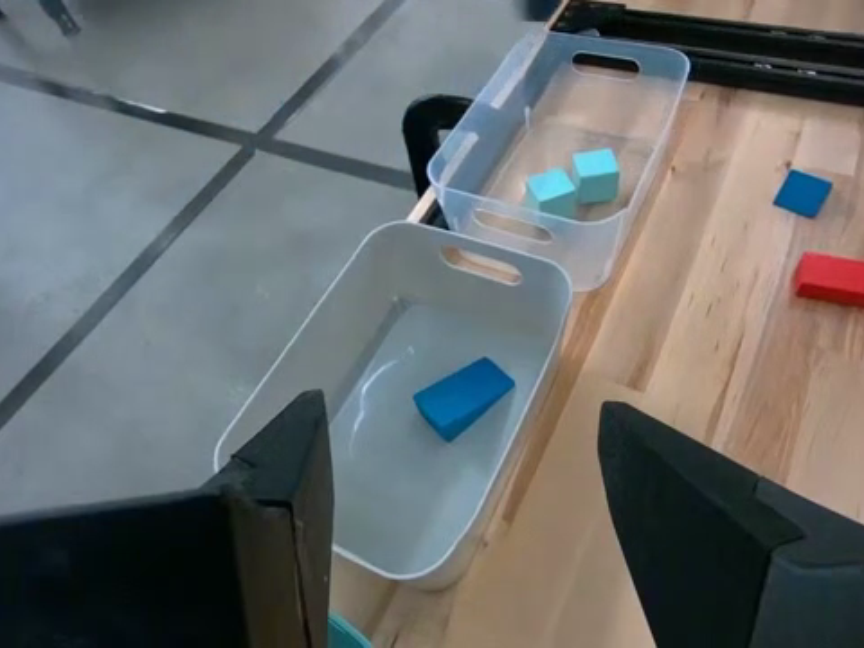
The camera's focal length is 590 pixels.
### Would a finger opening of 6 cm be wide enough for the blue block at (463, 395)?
yes

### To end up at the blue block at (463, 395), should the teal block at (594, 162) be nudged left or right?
left

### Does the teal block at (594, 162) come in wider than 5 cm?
no

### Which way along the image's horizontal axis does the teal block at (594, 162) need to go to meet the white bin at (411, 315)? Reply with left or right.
left

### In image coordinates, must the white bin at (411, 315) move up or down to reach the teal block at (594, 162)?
up

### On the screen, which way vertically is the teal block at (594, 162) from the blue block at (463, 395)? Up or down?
up

